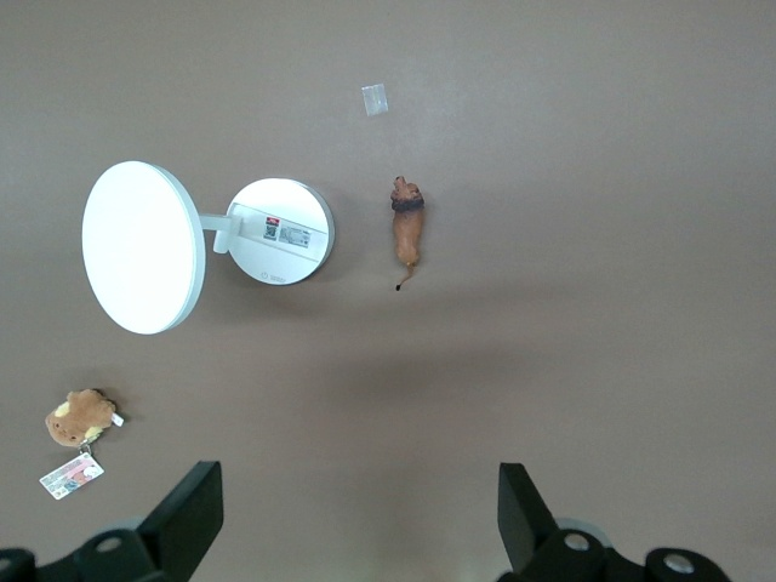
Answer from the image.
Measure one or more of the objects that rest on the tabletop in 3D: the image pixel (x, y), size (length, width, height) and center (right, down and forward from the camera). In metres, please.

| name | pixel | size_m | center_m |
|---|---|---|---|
| white round lamp | [144, 249] | [0.144, 0.114, 0.259] | [-0.143, -0.047, 0.428] |
| brown plush keychain | [408, 203] | [0.122, 0.031, 0.071] | [0.022, -0.059, 0.510] |

